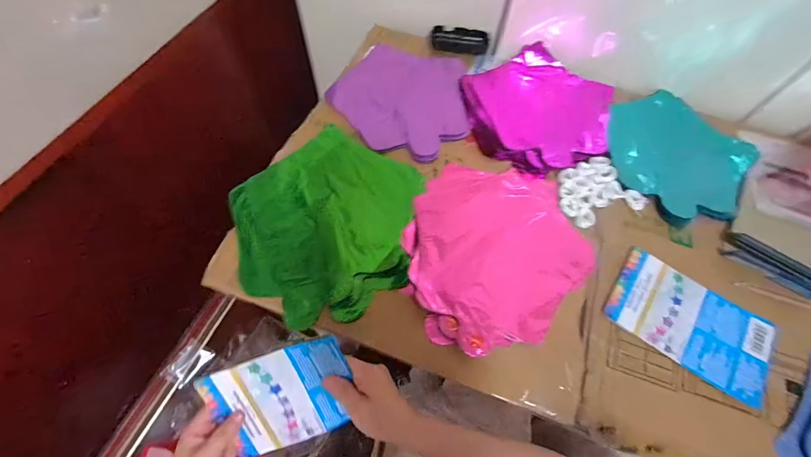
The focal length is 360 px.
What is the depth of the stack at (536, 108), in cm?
59.4
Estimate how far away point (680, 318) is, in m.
0.445
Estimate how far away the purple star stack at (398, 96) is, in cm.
60.3
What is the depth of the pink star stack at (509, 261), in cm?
47.5
